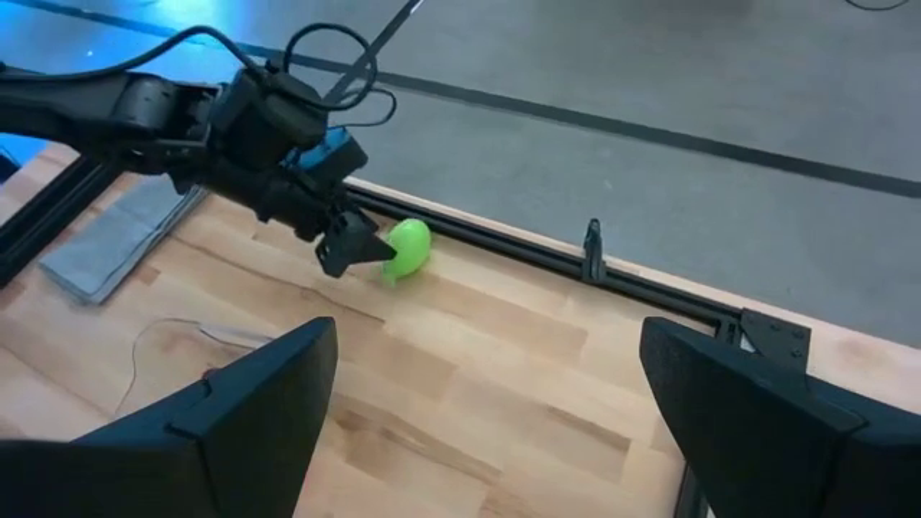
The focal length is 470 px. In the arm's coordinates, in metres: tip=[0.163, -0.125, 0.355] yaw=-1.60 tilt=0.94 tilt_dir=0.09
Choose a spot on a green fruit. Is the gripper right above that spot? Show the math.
Green fruit: pixel (407, 248)
Spot straight below the gripper: (534, 500)
Gap right in the image ≈ -0.121 m
Gap up in the image ≈ 0.253 m
Image right, in the arm's axes = (cos(yaw), sin(yaw)) = (cos(-1.60), sin(-1.60)) = (-0.029, -1.000)
Image up, in the arm's axes = (-sin(yaw), cos(yaw)) = (1.000, -0.029)
Move = gap right × image right + gap up × image up = -0.121 × (-0.029, -1.000) + 0.253 × (1.000, -0.029) = (0.257, 0.114) m
New position = tip + move = (0.163, -0.125) + (0.257, 0.114) = (0.420, -0.011) m
Distance to move = √(0.257² + 0.114²) = 0.281 m
Lined up (within 0.02 m)? 0.281 ≥ 0.02, so no
